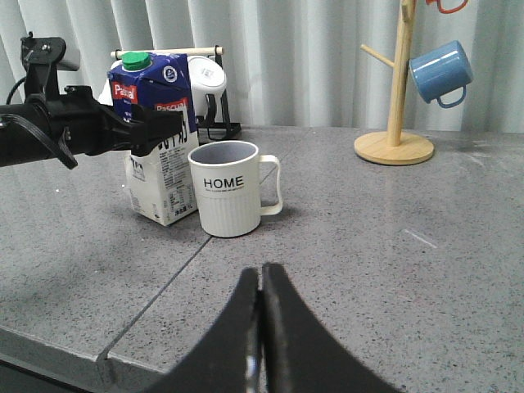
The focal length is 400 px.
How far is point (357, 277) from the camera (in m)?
0.398
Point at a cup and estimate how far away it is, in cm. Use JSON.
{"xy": [233, 192], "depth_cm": 45.4}
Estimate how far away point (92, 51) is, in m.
0.985
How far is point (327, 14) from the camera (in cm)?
76.2
